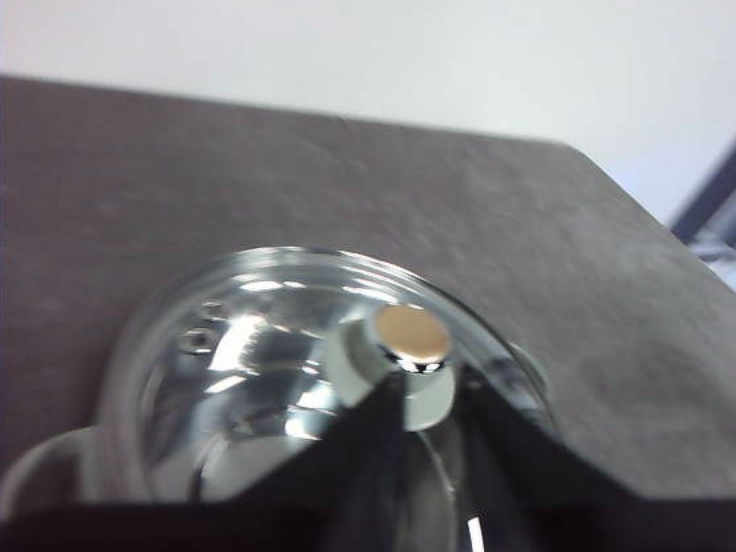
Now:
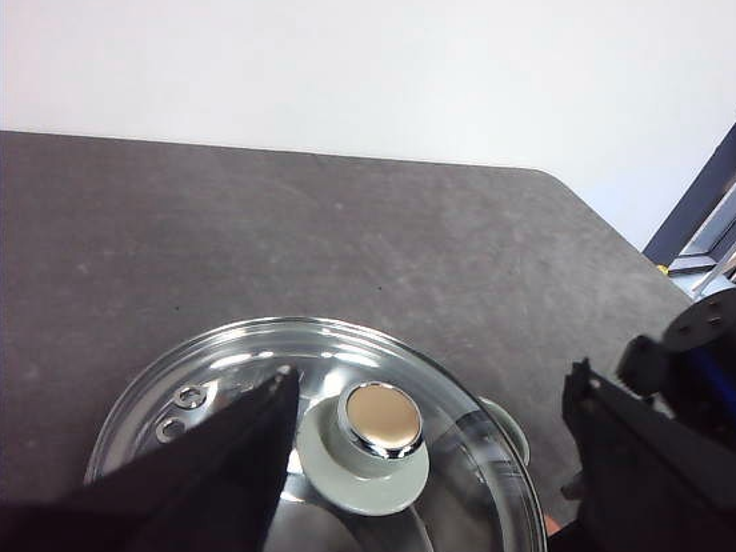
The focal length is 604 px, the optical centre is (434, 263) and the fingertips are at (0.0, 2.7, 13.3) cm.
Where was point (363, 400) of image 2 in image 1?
[392, 319]
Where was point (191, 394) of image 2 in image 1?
[213, 313]
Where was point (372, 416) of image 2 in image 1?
[401, 333]
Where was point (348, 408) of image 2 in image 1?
[377, 325]
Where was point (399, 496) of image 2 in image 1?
[422, 416]
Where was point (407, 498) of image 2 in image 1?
[430, 418]
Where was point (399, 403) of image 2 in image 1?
[429, 324]
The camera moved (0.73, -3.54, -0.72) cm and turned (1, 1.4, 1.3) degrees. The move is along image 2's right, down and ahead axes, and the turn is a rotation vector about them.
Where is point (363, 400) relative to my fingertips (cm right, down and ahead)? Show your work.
Match in image 1: (392, 319)
Lens distortion: small
With the camera's turn undone = (392, 319) rotated by (-1, -1.4, -1.3) degrees = (378, 331)
Shift in y = 331 - 400 = -69 px
Pixels from centre = 331 - 263 = 68 px
Depth = (focal length · move down - pixels from centre · move ahead) / shift = (604 · (-3.54) - 68 · (-0.72)) / (-69) = (-2138.16 - (-48.96)) / (-69) = -2089.2 / (-69) = 30.3 cm
Right of the camera = (x - centre x) · depth / focal length = (363 - 434) · 30.3 / 604 = -3.6 cm
Down from the camera = (y - centre y) · depth / focal length = (400 - 263) · 30.3 / 604 = 6.9 cm
Offset = (right, down, depth) - fingertips = (-3.6, 6.9, 30.3) - (0.0, 2.7, 13.3) = (-3.6, 4.2, 17.0) cm
Between the fingers? no
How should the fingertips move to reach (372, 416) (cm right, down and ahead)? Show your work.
Match in image 1: (401, 333)
Lens distortion: small
With the camera's turn undone = (401, 333) rotated by (-1, -1.4, -1.3) degrees = (388, 345)
Shift in y = 345 - 416 = -71 px
Pixels from centre = 345 - 263 = 82 px
Depth = (focal length · move down - pixels from centre · move ahead) / shift = (604 · (-3.54) - 82 · (-0.72)) / (-71) = (-2138.16 - (-59.04)) / (-71) = -2079.12 / (-71) = 29.3 cm
Right of the camera = (x - centre x) · depth / focal length = (372 - 434) · 29.3 / 604 = -3.0 cm
Down from the camera = (y - centre y) · depth / focal length = (416 - 263) · 29.3 / 604 = 7.4 cm
Offset = (right, down, depth) - fingertips = (-3.0, 7.4, 29.3) - (0.0, 2.7, 13.3) = (-3.0, 4.7, 16.0) cm
Between the fingers? no
